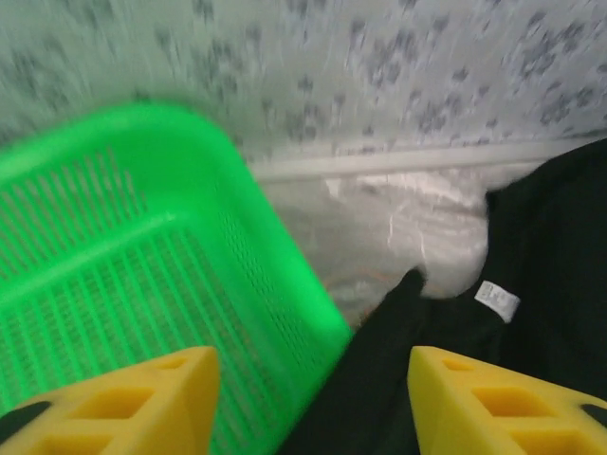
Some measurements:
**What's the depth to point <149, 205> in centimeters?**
28.9cm.

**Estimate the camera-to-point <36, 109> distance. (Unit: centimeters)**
25.7cm.

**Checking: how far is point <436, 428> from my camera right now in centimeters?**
7.5cm.

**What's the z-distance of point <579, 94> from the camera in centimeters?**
31.0cm.

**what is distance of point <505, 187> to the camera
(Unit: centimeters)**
32.7cm.

